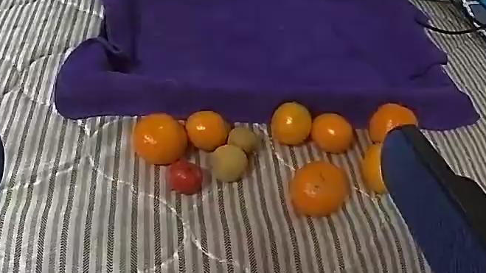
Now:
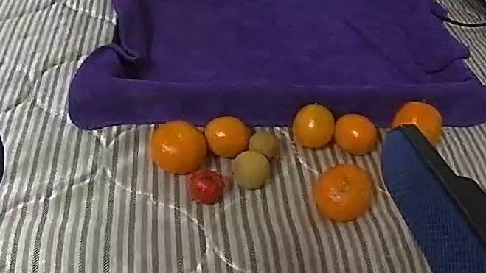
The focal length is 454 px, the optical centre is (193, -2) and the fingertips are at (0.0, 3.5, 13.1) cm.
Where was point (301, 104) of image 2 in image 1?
[281, 101]
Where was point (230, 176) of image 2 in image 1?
[209, 169]
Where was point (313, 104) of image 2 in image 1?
[291, 103]
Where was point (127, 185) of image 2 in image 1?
[109, 174]
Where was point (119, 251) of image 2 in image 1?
[99, 237]
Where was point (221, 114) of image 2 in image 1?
[202, 108]
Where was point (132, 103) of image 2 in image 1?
[118, 96]
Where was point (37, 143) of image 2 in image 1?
[23, 131]
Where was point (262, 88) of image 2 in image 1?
[246, 87]
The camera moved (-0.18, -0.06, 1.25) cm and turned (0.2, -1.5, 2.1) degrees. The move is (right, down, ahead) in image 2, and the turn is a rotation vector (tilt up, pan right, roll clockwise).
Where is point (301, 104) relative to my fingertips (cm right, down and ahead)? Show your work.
In image 1: (281, 101)
Lens distortion: small
Without the rotation = (281, 101) rotated by (-0.2, 1.5, -2.1) degrees = (297, 100)
Disparity in x = 297 - 301 = -4 px, too small to triangulate
Depth by eye ≈ 35.1 cm
Right of the camera ≈ 8.7 cm
Down from the camera ≈ 8.5 cm
From the fingertips = (right, down, depth) - fingertips = (8.7, 8.5, 35.1) - (0.0, 3.5, 13.1) = (8.7, 5.0, 22.0) cm
If I closed now, would that point be between the fingertips? no
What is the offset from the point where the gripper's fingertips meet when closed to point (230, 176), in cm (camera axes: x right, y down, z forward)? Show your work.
In image 1: (209, 169)
Lens distortion: too large to triangulate
Depth by eye ≈ 32.3 cm
Right of the camera ≈ 2.8 cm
Down from the camera ≈ 13.5 cm
From the fingertips = (right, down, depth) - fingertips = (2.8, 13.5, 32.3) - (0.0, 3.5, 13.1) = (2.8, 10.0, 19.2) cm
If I closed now, would that point be between the fingertips? no
